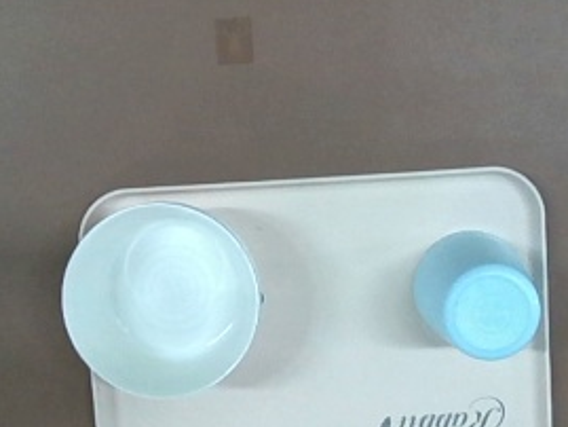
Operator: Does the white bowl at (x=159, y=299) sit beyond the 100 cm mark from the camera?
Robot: no
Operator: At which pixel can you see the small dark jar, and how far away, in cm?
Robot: I can't tell, because I don't see any small dark jar.
